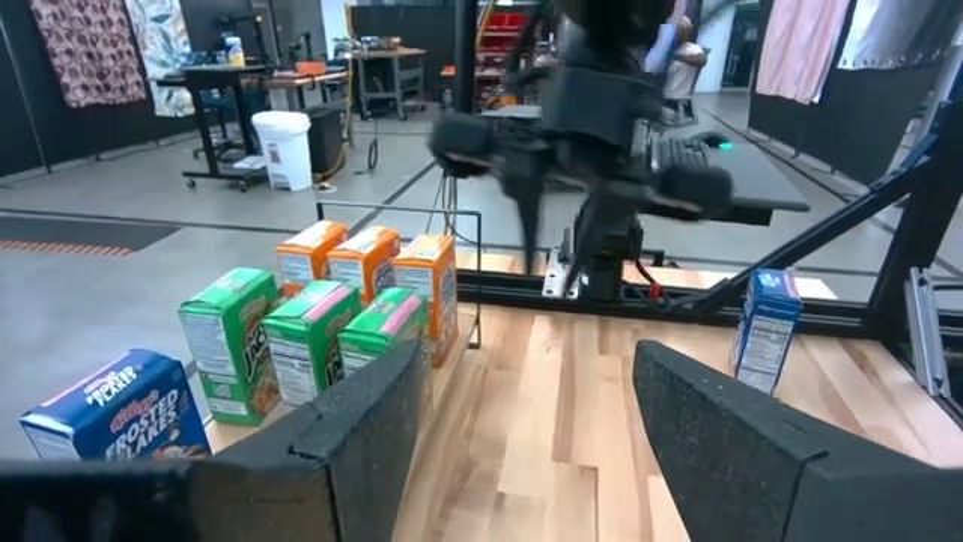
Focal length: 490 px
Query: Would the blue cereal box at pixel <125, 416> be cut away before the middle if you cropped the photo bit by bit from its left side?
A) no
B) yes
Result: B
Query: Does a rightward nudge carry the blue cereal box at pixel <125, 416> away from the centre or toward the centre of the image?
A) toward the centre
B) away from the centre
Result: A
